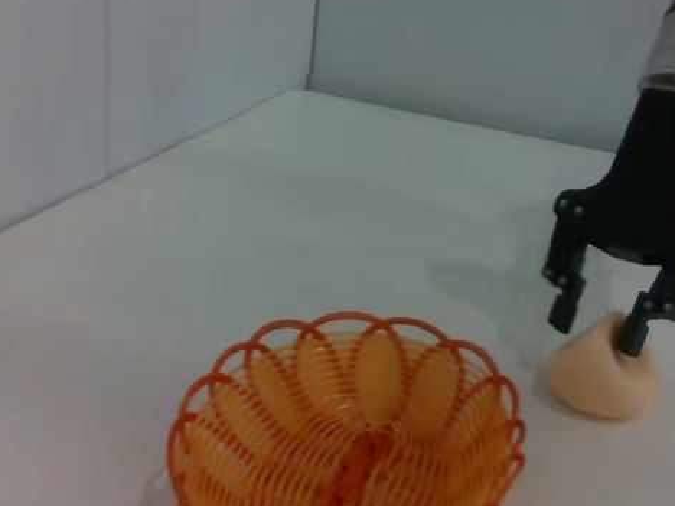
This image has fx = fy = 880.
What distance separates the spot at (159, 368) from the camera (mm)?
456 millimeters
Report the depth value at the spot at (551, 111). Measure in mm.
875 millimeters
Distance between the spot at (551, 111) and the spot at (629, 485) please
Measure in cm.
52.5 centimeters
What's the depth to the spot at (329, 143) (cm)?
80.7 centimeters
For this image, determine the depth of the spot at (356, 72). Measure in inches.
36.5 inches
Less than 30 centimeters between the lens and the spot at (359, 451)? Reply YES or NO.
NO
